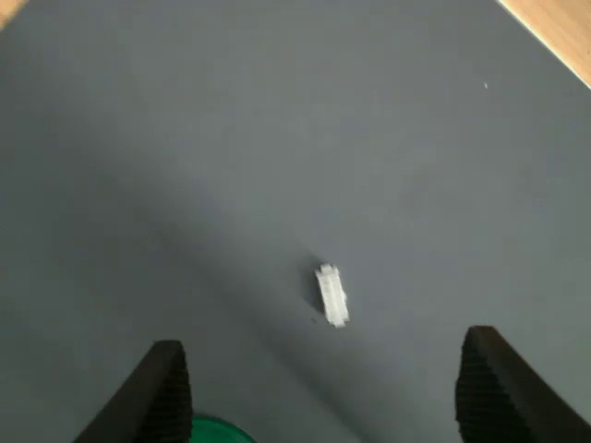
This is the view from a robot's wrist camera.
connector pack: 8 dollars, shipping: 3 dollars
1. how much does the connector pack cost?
8 dollars
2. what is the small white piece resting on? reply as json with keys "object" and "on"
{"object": "small white piece", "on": "dark grey surface"}
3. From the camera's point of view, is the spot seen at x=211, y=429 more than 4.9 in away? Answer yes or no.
Yes
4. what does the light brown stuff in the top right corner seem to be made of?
it looks like it's made of wood.
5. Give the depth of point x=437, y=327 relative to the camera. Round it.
12 in
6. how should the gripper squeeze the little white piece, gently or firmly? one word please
gently
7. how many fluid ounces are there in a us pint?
there are 16 us fluid ounces in a us pint.
